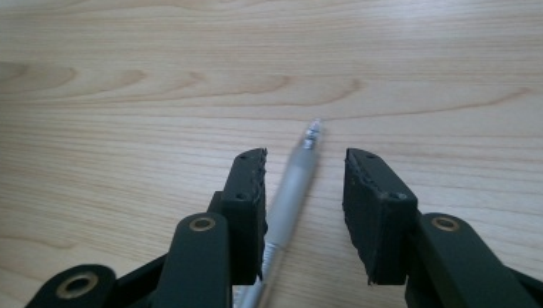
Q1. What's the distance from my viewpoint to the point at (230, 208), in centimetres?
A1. 7.3 centimetres or so.

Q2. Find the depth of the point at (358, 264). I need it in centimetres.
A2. About 11.3 centimetres from the camera.

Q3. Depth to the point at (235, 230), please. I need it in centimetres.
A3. About 7.5 centimetres.

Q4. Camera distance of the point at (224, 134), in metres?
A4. Estimated at 0.148 metres.

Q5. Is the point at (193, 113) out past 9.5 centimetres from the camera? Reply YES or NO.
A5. YES.

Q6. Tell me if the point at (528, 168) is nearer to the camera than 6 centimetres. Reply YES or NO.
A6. NO.

